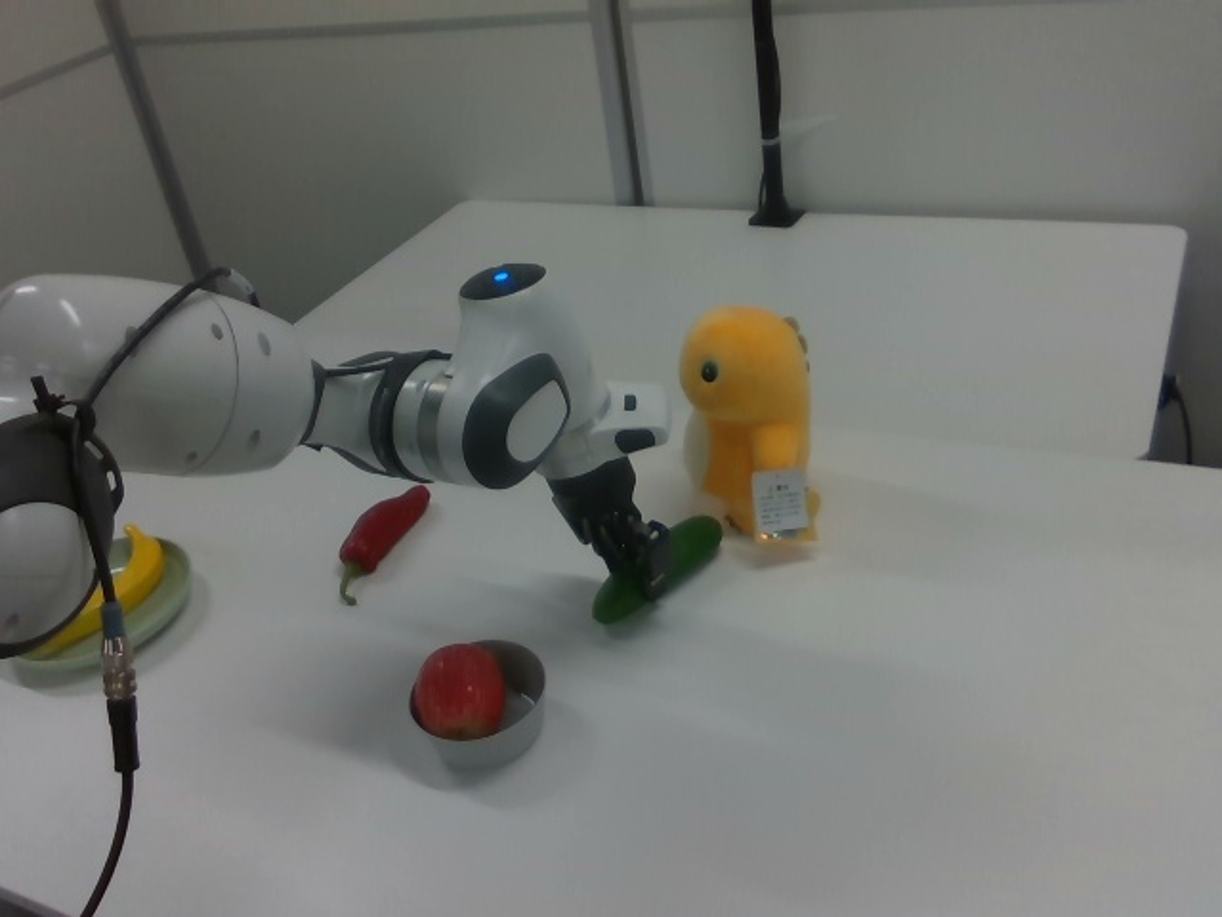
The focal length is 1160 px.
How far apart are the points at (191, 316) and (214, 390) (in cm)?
4.3
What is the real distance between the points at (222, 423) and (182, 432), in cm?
2.3
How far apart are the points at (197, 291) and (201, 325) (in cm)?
3.9
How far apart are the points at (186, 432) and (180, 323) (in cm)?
5.9
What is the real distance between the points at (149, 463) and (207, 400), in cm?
4.9
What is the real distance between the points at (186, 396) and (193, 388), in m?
0.006
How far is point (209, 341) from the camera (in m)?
0.637
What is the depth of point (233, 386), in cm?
64.6
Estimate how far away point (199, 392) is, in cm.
63.0
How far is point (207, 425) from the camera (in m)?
0.641
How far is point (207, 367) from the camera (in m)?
0.632
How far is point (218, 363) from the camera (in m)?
0.638
